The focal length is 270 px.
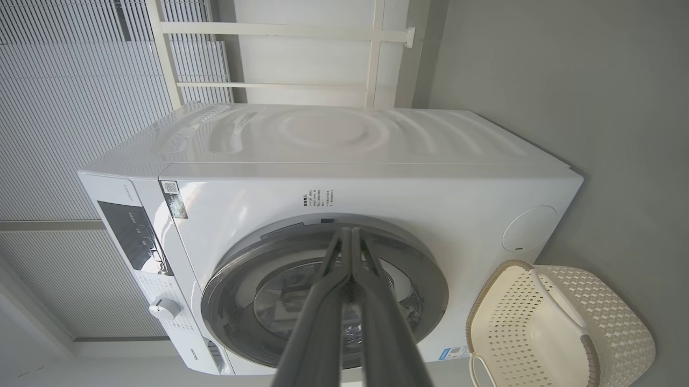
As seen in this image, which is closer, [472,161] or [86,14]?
[472,161]

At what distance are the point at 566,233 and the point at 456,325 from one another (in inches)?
12.78

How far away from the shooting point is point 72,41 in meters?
0.894

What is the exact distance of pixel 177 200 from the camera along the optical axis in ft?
1.255

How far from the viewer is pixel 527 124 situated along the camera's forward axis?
556mm

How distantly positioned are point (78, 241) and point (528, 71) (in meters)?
1.986

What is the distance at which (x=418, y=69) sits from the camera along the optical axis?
931 mm

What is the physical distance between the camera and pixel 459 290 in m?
0.550

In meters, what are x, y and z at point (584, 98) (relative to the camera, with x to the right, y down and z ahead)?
(0.422, -0.166, 0.428)

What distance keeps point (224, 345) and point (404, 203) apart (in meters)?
0.445

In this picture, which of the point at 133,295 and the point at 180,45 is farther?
the point at 133,295

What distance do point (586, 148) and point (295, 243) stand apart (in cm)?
51.4

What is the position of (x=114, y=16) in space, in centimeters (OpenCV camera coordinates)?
(-77.8, -62.2, 87.6)

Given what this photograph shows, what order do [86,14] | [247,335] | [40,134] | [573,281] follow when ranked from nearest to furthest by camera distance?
[573,281] < [247,335] < [86,14] < [40,134]

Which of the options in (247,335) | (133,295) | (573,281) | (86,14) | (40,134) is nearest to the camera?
(573,281)

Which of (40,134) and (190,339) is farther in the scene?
(40,134)

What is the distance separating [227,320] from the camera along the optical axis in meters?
0.493

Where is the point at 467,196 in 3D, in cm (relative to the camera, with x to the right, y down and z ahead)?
(20.3, 0.3, 41.2)

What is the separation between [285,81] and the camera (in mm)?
1017

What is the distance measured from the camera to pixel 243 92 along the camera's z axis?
1.019 meters

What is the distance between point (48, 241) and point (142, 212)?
1.525 meters

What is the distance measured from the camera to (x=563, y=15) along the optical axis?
0.456 m

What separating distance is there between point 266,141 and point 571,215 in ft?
1.865
